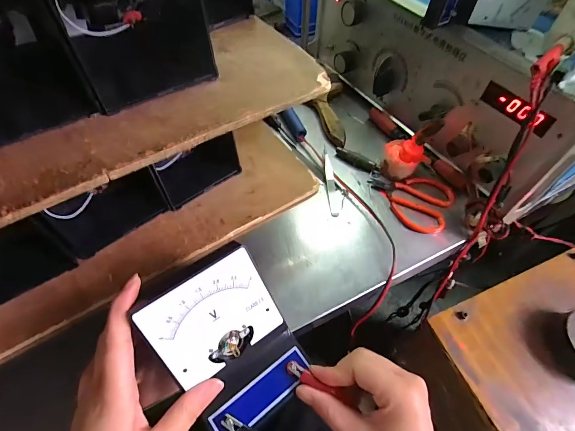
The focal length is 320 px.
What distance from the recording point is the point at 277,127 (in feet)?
1.565

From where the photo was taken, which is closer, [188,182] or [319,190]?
[319,190]

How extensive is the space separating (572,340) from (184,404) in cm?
46.3

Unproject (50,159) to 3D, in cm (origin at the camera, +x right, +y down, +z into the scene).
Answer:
(-16.2, -3.8, 22.9)

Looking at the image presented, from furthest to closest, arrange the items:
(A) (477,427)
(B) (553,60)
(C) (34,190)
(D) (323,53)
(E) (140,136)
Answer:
1. (D) (323,53)
2. (A) (477,427)
3. (B) (553,60)
4. (E) (140,136)
5. (C) (34,190)

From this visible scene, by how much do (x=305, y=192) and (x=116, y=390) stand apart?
27.1 centimetres

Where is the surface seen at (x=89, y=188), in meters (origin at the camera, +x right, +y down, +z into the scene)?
(-0.130, -0.018, 0.219)

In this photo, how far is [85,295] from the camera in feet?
1.027

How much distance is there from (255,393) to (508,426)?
318mm

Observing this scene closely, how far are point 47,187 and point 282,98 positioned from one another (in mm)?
184

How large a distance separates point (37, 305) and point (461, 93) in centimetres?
50.6

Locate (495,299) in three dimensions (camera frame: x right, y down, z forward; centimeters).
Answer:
(30.2, 12.2, 44.2)

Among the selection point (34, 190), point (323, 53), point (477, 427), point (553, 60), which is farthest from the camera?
point (323, 53)

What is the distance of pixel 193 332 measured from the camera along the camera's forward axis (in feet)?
0.803

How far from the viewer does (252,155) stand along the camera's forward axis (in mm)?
440

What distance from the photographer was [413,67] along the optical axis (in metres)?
0.428

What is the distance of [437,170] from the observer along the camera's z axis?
1.425 feet

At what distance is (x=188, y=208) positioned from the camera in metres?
0.380

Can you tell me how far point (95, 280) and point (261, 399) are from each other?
0.650 feet

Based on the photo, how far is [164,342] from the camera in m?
0.235

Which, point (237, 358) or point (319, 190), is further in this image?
point (319, 190)

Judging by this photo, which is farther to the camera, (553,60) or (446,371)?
(446,371)

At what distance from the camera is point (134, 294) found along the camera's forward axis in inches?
9.39
